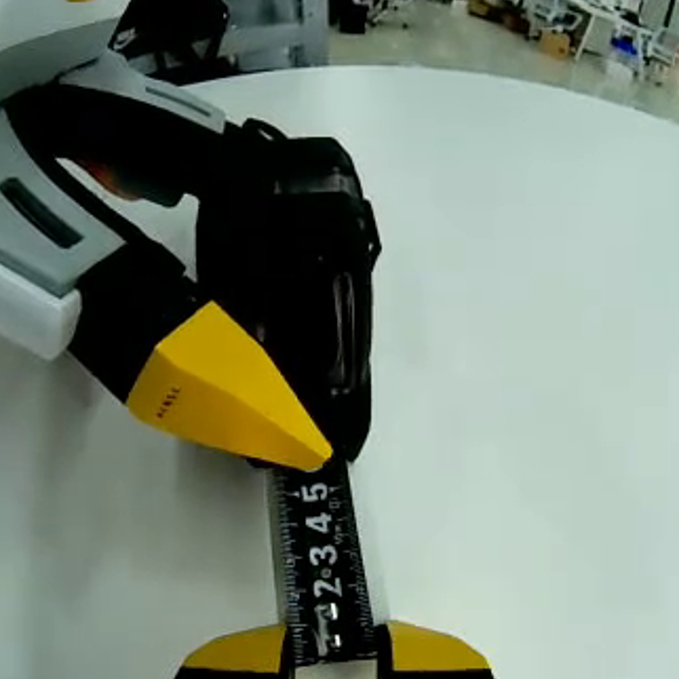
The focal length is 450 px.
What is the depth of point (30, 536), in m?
0.138
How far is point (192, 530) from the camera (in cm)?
14.2
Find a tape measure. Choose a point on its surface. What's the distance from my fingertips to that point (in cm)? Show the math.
Where the fingertips would meet: at (350, 609), depth: about 12.5 cm
Tape measure: at (319, 561), depth: about 12.0 cm
Ahead = object depth - fingertip depth = 12.0 - 12.5 = -0.5 cm
Right of the fingertips: about -0.9 cm
Down from the fingertips: about -1.8 cm
Straight-line distance = sqrt(ahead^2 + right^2 + down^2) = sqrt((-0.5)^2 + (-0.9)^2 + (-1.8)^2) = 2.1 cm
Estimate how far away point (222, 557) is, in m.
0.138
